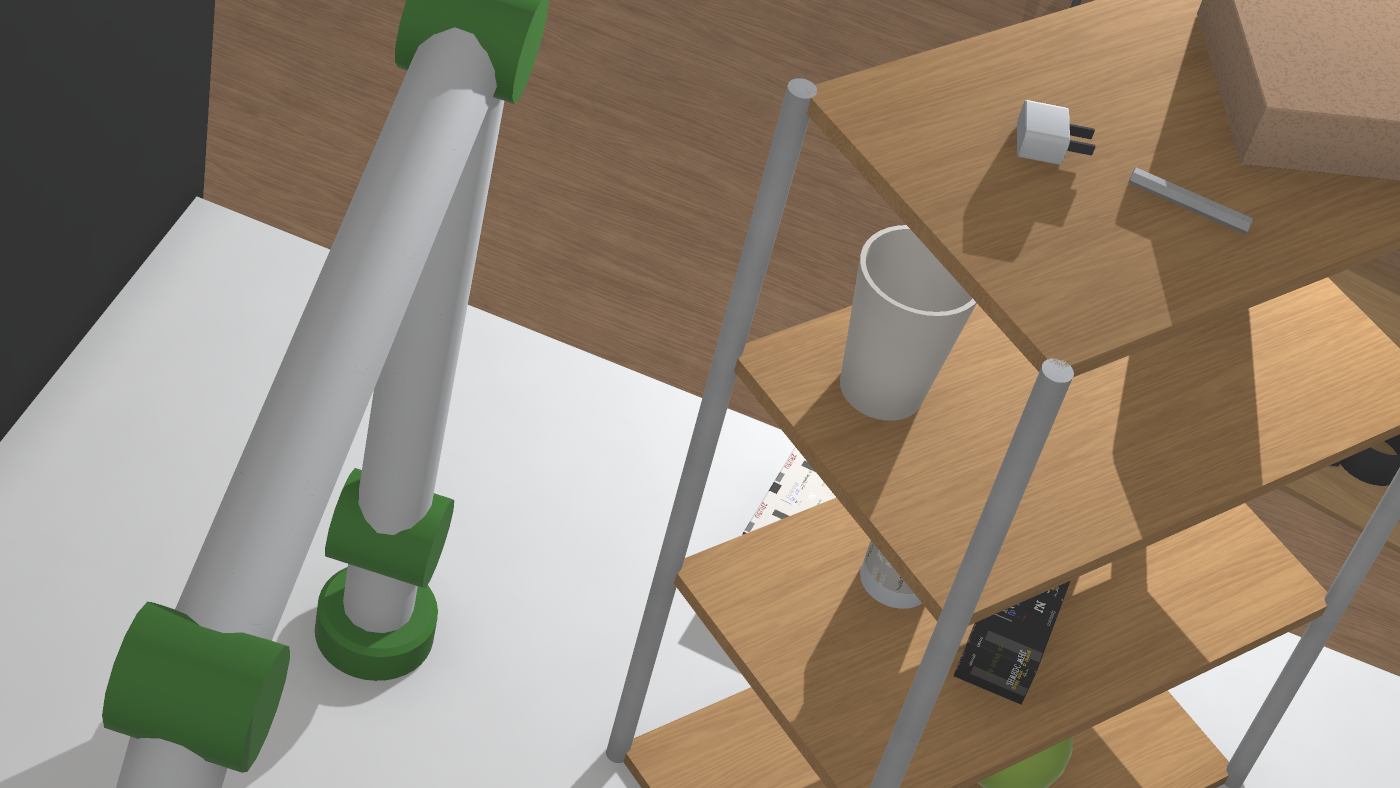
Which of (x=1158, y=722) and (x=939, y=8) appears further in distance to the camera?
(x=939, y=8)

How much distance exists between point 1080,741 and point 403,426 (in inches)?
21.71

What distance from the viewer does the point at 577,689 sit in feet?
5.859

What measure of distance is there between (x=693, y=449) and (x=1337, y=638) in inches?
65.10

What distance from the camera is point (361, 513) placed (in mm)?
1671

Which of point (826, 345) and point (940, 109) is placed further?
point (826, 345)

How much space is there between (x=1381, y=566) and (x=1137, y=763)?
1.351 m

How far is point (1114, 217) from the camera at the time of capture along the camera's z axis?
1.302 meters

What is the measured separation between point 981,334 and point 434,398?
33.9 centimetres

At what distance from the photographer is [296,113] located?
3258mm

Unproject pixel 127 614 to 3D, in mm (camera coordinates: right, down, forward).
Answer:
(-390, 150, 1759)

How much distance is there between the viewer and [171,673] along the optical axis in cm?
117.3

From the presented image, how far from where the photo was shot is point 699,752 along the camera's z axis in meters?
1.755

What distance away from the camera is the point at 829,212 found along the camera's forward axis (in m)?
3.317

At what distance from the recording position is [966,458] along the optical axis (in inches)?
56.79

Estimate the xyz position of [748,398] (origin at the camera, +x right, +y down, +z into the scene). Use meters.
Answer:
(0.058, 0.005, 3.066)

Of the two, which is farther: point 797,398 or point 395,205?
point 797,398
